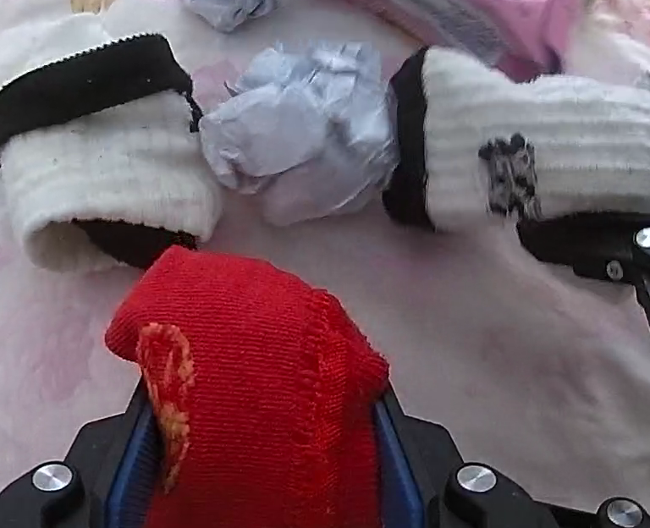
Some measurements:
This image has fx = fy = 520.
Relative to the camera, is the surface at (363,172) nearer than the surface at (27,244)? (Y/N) N
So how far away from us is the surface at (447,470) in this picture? Its depth is about 83 mm.
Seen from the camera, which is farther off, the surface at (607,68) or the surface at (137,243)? It's the surface at (607,68).
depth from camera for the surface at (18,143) I'd say 128 mm.
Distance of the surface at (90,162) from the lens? I'd estimate 130 mm.
